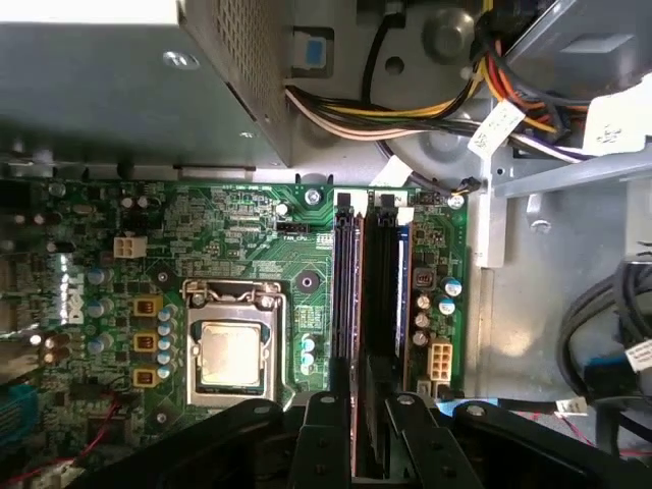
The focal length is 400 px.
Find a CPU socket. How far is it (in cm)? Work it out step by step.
Position in the image: (236, 316)
Edge pixels: (187, 344), (282, 341)
Apparent size = √((282 − 187)² + (344 − 341)²) = 95 px
Physical size ≈ 4.9 cm
Distance = focal length × physical size ÷ apparent size = 400 × 4.9 ÷ 95 = 20.6 cm
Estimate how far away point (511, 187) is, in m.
0.183
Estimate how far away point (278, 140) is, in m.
0.171
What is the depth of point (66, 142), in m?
0.159
